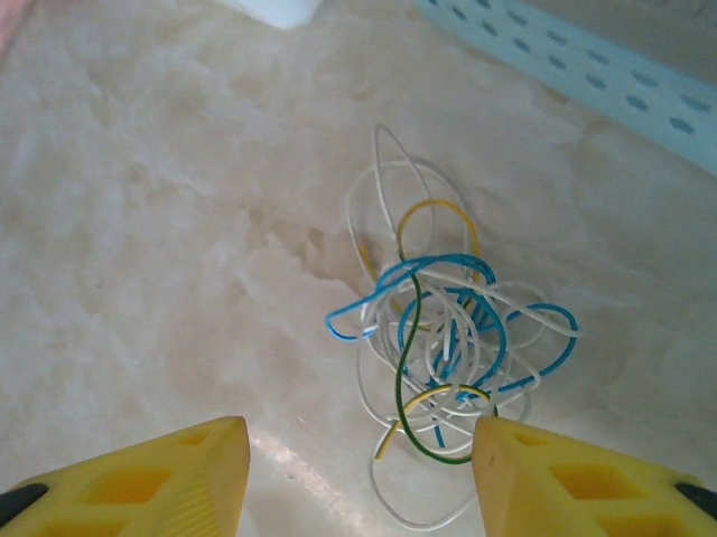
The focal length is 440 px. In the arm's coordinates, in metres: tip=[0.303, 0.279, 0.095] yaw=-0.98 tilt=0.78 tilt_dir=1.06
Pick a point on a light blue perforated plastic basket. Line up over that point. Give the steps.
Light blue perforated plastic basket: at (666, 105)
Where the gripper would land: (442, 413)
Error right in the picture ≈ 0.076 m
Error up in the picture ≈ 0.089 m
Picture right, in the arm's axes = (cos(yaw), sin(yaw)) = (cos(-0.98), sin(-0.98)) = (0.557, -0.830)
Picture up, in the arm's axes = (-sin(yaw), cos(yaw)) = (0.830, 0.557)
Move = error right * picture right + error up * picture up = 0.076 * (0.557, -0.830) + 0.089 * (0.830, 0.557) = (0.116, -0.014) m
Goal = tip + move = (0.303, 0.279) + (0.116, -0.014) = (0.419, 0.265) m
Length of the move = sqrt(0.116^2 + (-0.014)^2) = 0.117 m
Already lined up (within 0.02 m)? 0.117 >= 0.02, so no
